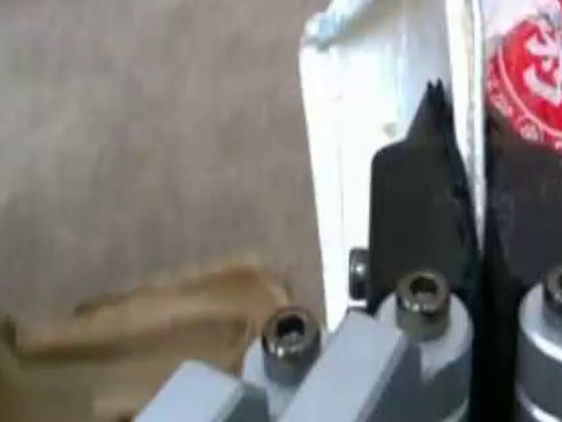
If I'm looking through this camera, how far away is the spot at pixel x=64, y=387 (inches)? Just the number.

12.3

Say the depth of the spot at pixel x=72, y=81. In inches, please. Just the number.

23.1

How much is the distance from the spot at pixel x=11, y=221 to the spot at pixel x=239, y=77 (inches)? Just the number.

6.9

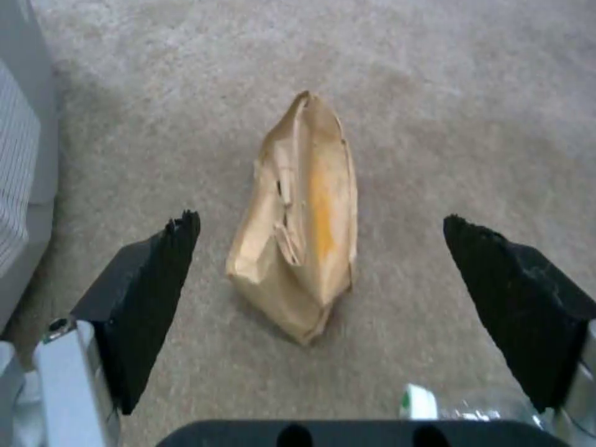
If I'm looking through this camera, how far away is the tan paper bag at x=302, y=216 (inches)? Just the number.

9.1

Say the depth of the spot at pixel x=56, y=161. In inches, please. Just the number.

10.1

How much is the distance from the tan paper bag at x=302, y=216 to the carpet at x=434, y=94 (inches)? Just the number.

10.8

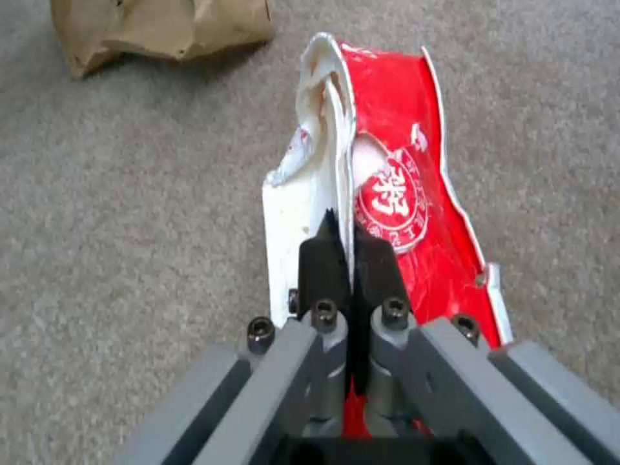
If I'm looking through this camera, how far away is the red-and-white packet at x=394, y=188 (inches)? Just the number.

5.7

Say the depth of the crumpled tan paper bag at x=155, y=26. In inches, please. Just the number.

8.0

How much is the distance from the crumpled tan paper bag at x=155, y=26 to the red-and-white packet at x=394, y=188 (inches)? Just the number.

6.9

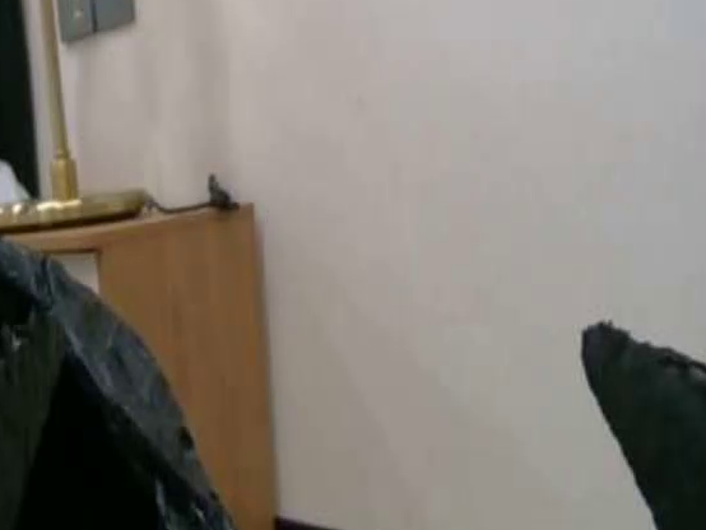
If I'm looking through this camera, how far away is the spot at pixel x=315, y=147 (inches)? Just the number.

36.2

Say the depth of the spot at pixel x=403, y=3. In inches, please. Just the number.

33.5

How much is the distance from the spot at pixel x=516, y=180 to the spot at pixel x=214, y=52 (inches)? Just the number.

19.1

